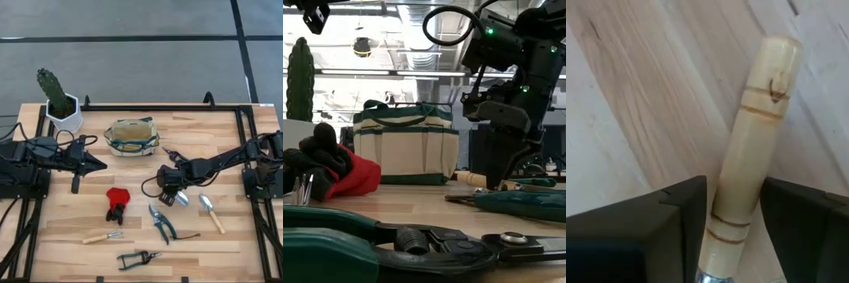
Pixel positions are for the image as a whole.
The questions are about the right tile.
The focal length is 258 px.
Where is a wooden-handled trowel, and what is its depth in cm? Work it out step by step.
Position in the image: (749, 150)
Edge pixels: (725, 155), (769, 168)
Span in the image = sqrt((769 - 725)^2 + (168 - 155)^2) = 46 px
Physical span: about 1.7 cm
Depth = focal length * physical span / span in the image = 258 * 1.7 / 46 = 9.5 cm
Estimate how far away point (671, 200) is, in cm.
6.8
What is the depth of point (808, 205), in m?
0.07
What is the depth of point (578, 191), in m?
0.12
